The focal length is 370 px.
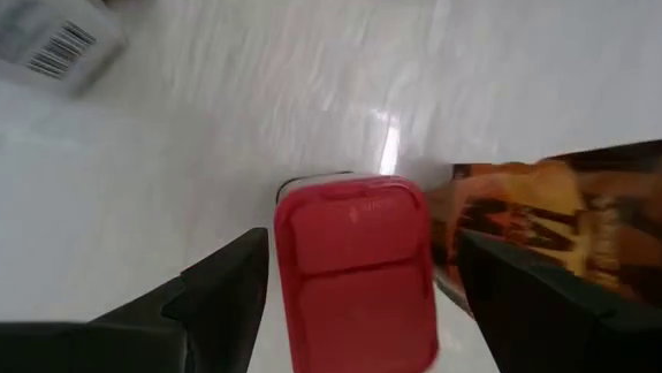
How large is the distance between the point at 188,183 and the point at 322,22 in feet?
0.34

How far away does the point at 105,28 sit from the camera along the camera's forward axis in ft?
0.47

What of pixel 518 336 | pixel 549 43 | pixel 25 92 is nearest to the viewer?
pixel 518 336

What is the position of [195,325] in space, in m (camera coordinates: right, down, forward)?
(-0.022, 0.022, 0.061)

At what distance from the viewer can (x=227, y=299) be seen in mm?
74

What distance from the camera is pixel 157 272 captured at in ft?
0.59

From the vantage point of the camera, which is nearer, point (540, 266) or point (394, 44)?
point (540, 266)

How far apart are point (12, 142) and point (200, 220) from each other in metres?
0.09

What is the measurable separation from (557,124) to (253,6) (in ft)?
0.57

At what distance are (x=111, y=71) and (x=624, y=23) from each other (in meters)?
0.27

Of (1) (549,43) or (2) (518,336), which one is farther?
(1) (549,43)

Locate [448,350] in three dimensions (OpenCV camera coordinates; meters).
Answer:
(0.063, 0.088, 0.202)

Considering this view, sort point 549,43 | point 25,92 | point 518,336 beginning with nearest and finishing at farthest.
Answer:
point 518,336
point 25,92
point 549,43

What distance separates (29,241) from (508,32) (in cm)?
26.0

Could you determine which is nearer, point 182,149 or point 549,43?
point 182,149

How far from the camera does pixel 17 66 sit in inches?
4.81

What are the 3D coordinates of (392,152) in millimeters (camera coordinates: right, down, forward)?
(31, -18, 192)

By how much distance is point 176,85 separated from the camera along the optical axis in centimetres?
17.6

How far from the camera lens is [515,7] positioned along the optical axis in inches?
7.73

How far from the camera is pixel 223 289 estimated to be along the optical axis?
72 mm

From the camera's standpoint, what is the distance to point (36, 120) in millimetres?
169

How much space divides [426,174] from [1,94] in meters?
0.20

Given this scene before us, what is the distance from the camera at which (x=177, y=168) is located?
0.586 feet
